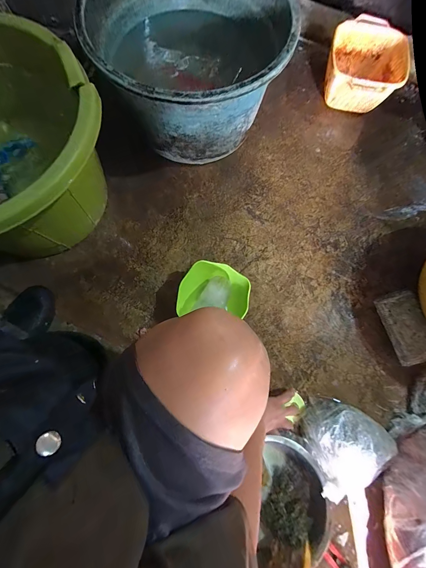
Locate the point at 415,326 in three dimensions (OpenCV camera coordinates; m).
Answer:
(0.517, 0.108, 0.640)

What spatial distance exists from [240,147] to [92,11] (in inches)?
18.32

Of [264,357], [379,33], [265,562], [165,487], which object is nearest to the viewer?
[165,487]

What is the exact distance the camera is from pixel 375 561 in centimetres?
55.0

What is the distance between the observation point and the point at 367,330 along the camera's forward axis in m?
0.664

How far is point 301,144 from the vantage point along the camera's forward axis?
2.606ft

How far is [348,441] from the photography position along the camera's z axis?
54.2 cm

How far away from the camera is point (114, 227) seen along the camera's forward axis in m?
0.715

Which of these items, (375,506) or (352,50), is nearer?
(375,506)

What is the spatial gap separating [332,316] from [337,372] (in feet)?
0.476

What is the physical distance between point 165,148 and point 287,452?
81.4 cm

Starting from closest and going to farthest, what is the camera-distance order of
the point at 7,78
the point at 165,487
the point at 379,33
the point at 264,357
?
the point at 165,487 < the point at 264,357 < the point at 7,78 < the point at 379,33

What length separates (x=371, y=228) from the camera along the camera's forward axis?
733mm

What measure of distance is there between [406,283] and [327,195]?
1.089 ft

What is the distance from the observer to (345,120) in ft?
2.698

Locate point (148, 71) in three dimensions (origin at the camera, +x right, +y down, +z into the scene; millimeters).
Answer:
(-172, -564, 666)

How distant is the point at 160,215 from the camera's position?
2.395 feet

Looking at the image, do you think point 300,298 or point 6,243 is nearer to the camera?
point 6,243

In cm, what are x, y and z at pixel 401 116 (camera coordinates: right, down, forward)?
(62.2, -55.3, 82.6)

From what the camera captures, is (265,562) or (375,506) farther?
(375,506)

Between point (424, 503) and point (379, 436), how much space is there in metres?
0.117

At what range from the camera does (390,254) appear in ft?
2.340
